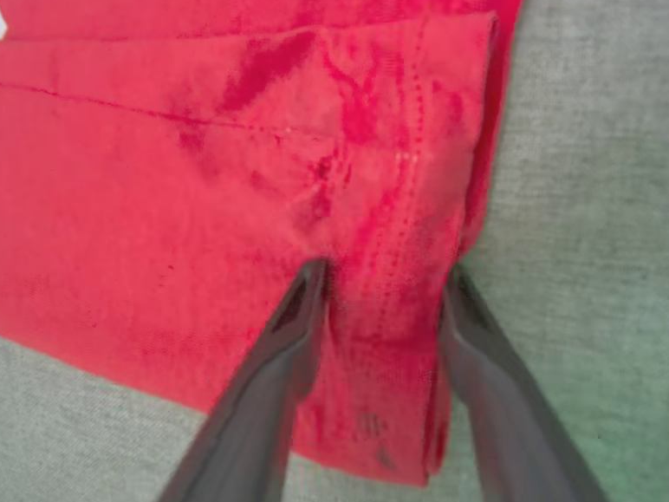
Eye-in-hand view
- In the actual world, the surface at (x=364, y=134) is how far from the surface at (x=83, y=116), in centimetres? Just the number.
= 8.3
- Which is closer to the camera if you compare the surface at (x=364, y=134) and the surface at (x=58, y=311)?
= surface at (x=364, y=134)
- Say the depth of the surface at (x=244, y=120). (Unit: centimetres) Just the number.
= 10.6
